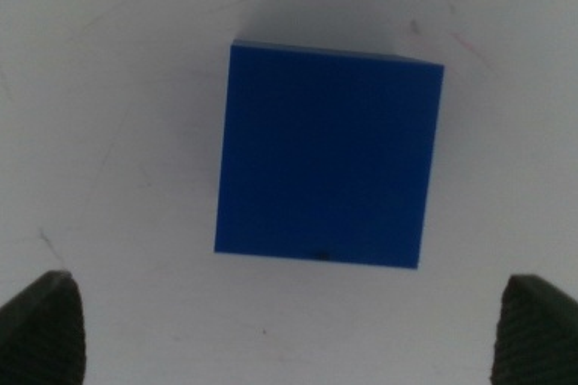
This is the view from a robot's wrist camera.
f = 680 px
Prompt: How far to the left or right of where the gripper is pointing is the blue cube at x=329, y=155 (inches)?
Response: 0.4 inches to the right.

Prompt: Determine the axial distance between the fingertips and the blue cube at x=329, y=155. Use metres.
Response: About 0.054 metres.

